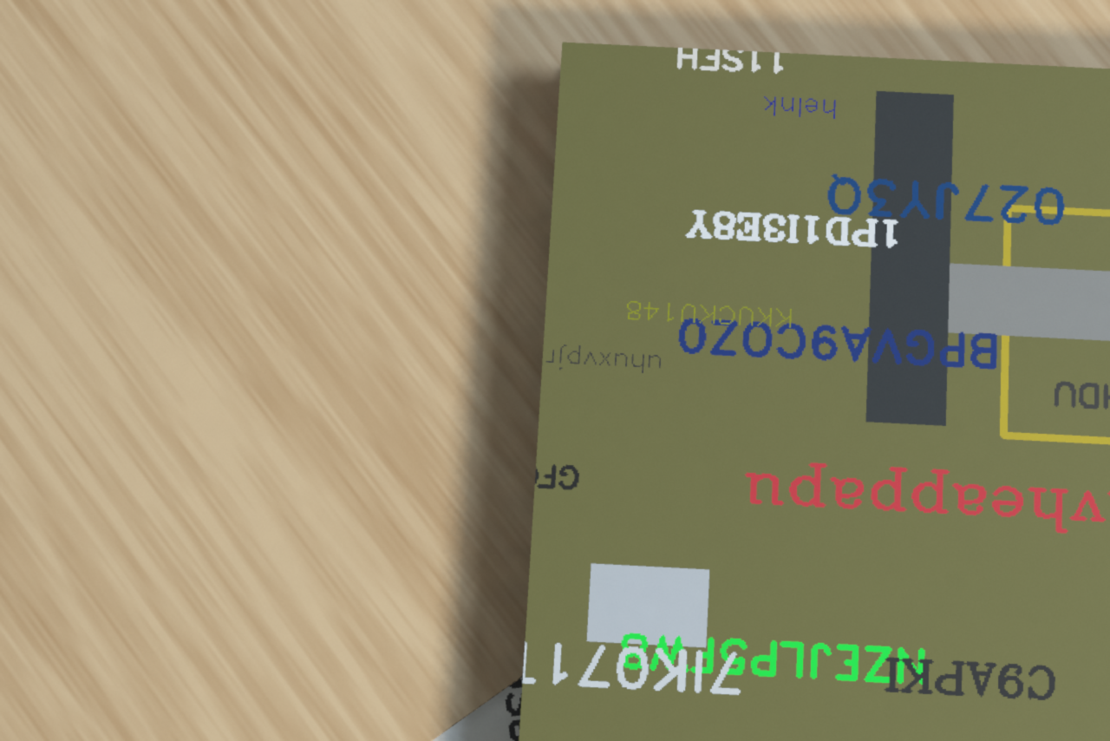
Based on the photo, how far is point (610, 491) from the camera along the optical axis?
749 millimetres

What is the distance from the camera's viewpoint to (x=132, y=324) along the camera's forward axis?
775mm

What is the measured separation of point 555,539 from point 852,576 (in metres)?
0.056

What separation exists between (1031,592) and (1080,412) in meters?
0.037

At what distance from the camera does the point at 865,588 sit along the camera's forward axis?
0.742 meters

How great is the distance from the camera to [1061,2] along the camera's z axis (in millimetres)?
798

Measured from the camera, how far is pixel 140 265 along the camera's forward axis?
2.556ft

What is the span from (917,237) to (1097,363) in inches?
1.67

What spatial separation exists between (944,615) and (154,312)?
6.49 inches

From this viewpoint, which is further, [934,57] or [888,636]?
[934,57]

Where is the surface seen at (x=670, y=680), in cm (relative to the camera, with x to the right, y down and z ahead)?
(2.1, 5.7, 73.6)

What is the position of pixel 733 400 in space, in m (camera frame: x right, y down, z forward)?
(0.034, 0.006, 0.756)

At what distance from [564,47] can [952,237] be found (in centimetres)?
8.5

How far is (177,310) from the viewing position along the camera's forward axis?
0.776 meters

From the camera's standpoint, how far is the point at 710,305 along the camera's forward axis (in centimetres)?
76.2

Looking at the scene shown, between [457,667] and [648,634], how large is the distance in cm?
3.8

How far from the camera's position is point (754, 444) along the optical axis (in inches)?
29.62

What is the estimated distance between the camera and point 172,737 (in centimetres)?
74.6

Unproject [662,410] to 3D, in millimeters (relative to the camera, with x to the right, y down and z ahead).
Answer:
(20, 8, 755)
